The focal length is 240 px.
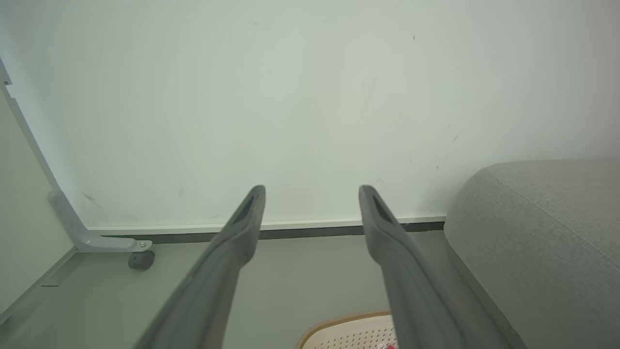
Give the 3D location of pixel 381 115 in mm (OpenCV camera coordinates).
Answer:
(178, -177, 598)

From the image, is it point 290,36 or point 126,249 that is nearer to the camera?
point 290,36

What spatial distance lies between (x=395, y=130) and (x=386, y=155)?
0.073 m

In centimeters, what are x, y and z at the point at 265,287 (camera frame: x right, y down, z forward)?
(-12.7, 27.9, 61.8)

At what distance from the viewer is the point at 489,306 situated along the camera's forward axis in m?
0.506

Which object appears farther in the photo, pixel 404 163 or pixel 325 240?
pixel 325 240

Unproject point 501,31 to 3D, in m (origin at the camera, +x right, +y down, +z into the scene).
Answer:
(0.446, -0.361, 0.524)

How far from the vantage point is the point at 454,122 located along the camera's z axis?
626 mm

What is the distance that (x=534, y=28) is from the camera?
0.525 m

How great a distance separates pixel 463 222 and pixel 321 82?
19.16 inches

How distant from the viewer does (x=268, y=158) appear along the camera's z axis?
2.044 ft

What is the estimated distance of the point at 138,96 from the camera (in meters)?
0.515

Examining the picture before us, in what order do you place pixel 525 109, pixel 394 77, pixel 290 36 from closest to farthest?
1. pixel 290 36
2. pixel 394 77
3. pixel 525 109

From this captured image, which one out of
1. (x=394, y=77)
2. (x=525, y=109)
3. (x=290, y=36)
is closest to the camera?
(x=290, y=36)

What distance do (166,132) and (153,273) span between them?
1.282 ft

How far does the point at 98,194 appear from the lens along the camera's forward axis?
0.618m

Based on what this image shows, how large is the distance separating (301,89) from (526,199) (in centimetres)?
52.7

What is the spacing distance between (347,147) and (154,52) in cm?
49.4

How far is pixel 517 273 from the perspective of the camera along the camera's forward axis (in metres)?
0.429

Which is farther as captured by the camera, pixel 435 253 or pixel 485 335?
pixel 435 253

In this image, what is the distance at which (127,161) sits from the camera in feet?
1.914

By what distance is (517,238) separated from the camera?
43.6 cm

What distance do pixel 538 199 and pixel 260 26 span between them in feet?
2.148
